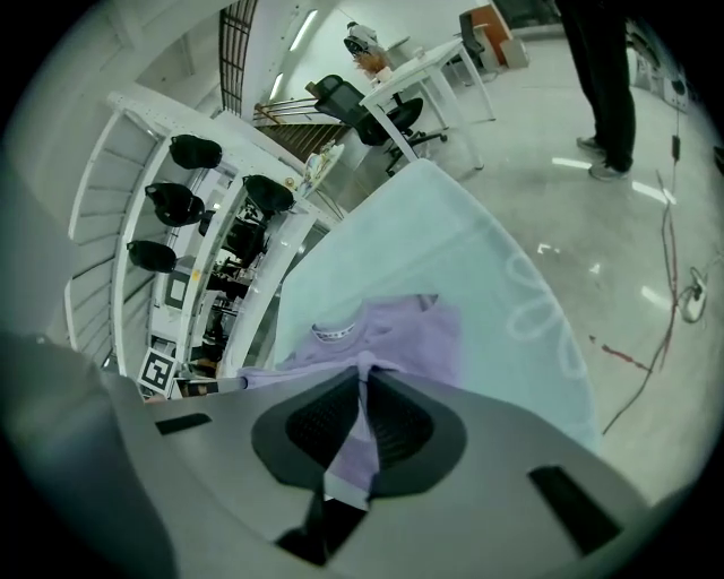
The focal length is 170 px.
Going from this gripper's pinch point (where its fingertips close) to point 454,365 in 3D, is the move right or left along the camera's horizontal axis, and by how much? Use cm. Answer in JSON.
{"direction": "right", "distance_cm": 10.8}

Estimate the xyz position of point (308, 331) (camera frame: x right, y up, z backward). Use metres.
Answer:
(-0.132, -0.111, -0.390)

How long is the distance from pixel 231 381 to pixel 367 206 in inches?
18.74

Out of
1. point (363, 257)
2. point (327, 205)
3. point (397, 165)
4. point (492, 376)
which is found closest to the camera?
point (492, 376)

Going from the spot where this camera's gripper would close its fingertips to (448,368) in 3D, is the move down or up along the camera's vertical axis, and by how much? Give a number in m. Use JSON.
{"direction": "down", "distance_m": 0.039}

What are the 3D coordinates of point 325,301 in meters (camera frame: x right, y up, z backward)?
(-0.089, -0.037, -0.390)

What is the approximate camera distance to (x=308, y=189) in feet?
3.030

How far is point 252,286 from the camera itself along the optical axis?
125.6 centimetres

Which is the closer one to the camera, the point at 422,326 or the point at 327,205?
the point at 422,326

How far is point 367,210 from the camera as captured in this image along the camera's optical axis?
403 millimetres

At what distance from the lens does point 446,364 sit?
6.73 inches

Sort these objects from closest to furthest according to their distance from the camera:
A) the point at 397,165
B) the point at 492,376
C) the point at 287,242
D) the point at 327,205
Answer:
the point at 492,376
the point at 287,242
the point at 327,205
the point at 397,165

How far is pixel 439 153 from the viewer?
1234mm

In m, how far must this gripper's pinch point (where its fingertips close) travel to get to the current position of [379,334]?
0.145

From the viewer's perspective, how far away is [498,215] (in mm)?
762

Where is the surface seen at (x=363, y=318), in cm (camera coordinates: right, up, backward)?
(0.0, -5.5, -28.2)

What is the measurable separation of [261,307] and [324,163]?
94.7cm

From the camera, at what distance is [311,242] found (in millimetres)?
1573

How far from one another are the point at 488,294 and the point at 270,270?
114.1 cm

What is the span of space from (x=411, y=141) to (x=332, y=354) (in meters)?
1.923

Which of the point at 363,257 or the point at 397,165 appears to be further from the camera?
the point at 397,165

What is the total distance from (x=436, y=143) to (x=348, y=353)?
197.3 centimetres

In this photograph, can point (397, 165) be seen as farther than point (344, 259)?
Yes

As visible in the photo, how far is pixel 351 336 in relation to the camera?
0.287 metres

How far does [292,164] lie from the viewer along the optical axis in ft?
8.501

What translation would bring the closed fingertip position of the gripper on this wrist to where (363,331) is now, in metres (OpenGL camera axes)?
(0.007, -0.022, -0.163)

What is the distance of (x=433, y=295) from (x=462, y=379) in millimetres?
109
